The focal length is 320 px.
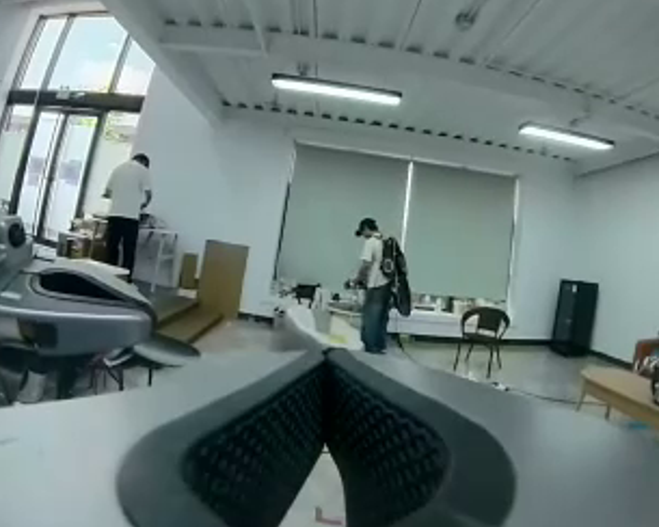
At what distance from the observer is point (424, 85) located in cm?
294.3

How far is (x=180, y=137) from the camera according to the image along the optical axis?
14.041ft

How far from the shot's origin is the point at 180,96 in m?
4.224

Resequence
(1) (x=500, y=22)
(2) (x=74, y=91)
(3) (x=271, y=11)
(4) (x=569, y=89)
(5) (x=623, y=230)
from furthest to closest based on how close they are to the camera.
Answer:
1. (2) (x=74, y=91)
2. (5) (x=623, y=230)
3. (4) (x=569, y=89)
4. (3) (x=271, y=11)
5. (1) (x=500, y=22)

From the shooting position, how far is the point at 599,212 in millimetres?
3916

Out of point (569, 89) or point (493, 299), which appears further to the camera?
point (493, 299)

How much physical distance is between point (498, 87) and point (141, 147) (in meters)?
4.729

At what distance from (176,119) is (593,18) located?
5.018 meters

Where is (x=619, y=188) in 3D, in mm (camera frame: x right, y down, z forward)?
(3994, -846, 3533)

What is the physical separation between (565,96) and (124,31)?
22.472ft

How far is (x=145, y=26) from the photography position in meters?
2.009

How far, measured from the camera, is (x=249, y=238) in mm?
4446

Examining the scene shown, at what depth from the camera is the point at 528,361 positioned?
3.745m

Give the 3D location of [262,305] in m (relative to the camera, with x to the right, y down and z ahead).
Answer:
(-0.915, 0.591, 4.499)

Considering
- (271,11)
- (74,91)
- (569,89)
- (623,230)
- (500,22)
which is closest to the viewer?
(500,22)

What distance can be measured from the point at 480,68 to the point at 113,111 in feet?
17.838

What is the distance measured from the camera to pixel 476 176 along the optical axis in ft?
14.787

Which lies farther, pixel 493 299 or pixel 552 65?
pixel 493 299

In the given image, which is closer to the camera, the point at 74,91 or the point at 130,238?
the point at 130,238

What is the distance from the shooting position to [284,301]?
14.855ft

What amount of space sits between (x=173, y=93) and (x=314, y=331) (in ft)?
13.079

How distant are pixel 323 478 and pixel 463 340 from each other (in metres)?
3.048

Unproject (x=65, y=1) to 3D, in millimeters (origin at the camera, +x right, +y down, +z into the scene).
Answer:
(-5290, -4836, 4018)
